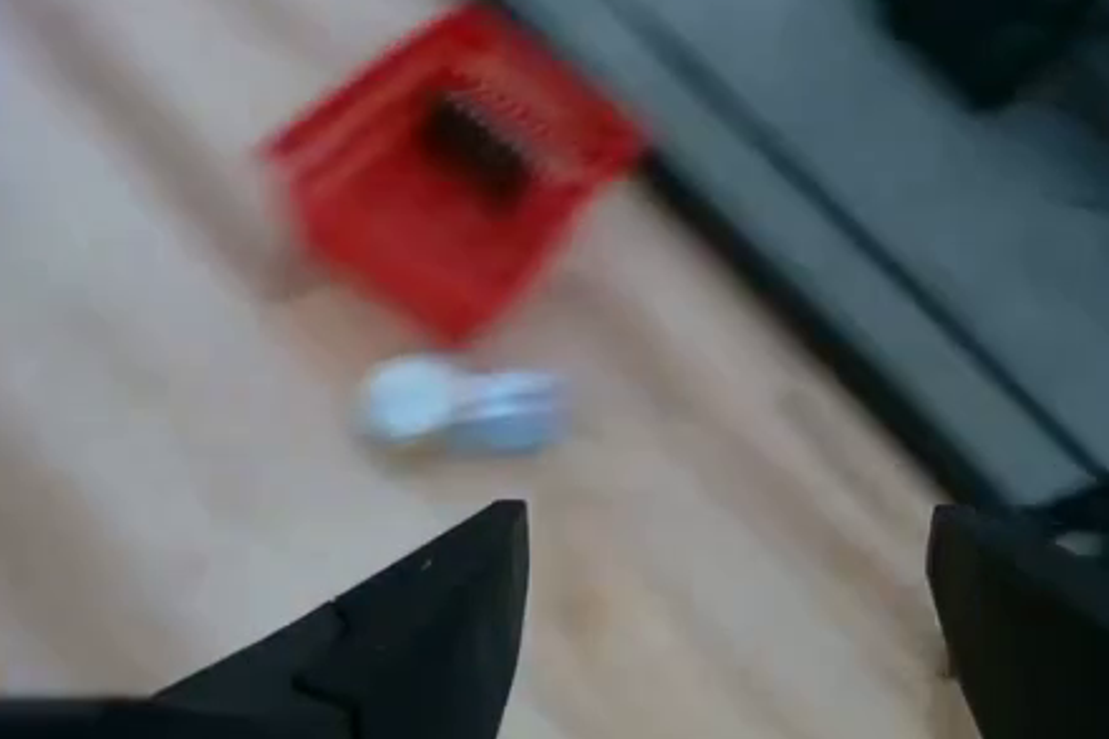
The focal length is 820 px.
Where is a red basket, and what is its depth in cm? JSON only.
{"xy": [391, 243], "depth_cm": 32.2}
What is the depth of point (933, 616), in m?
0.414
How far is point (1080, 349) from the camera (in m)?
2.216
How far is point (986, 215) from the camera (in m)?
2.369
